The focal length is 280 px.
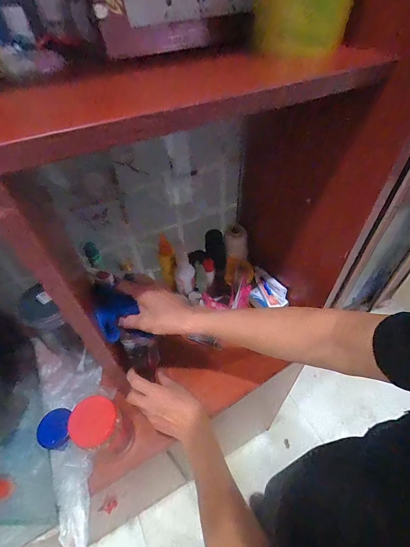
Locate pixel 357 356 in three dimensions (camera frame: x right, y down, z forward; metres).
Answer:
(0.188, 0.102, 0.350)

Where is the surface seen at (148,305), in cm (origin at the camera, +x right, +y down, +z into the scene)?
(-8.6, 4.8, 42.6)

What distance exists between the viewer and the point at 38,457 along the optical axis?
48.2 cm

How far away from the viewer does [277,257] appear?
0.66 m

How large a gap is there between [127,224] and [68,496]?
0.48 meters

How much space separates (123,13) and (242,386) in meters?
0.60

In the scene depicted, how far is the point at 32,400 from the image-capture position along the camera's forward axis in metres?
0.55

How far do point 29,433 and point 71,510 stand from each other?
0.494ft

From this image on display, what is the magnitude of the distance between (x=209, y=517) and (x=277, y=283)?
44.2cm

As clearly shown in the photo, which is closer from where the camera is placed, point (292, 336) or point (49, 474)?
point (292, 336)

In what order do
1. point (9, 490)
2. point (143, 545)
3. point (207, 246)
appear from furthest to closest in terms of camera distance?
point (143, 545) → point (207, 246) → point (9, 490)

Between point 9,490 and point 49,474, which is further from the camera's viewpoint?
point 49,474

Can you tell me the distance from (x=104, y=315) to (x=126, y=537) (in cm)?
99.1

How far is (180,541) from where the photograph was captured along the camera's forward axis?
0.98 metres

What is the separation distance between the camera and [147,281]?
61.6 centimetres

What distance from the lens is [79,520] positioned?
42.7 cm

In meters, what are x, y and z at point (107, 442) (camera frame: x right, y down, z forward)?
(-0.155, 0.267, 0.448)

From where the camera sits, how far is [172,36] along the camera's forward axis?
0.33m

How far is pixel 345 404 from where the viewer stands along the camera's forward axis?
511 millimetres

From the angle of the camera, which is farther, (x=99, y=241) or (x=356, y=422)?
(x=99, y=241)

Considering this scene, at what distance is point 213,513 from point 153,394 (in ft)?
0.58

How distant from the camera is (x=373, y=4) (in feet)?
0.84

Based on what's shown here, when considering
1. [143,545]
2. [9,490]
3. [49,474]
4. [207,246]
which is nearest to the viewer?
[9,490]
